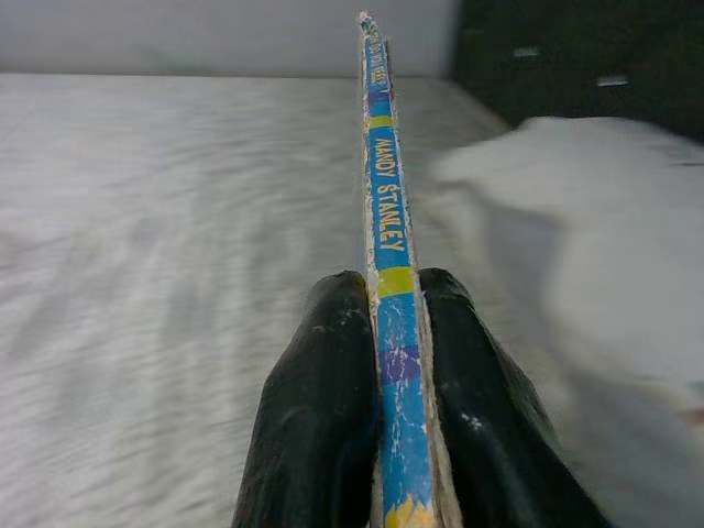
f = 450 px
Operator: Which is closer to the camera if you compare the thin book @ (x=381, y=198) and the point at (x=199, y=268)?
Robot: thin book @ (x=381, y=198)
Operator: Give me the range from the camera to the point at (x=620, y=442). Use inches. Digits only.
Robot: 13.3
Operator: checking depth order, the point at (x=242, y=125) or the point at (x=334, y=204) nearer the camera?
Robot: point at (x=334, y=204)
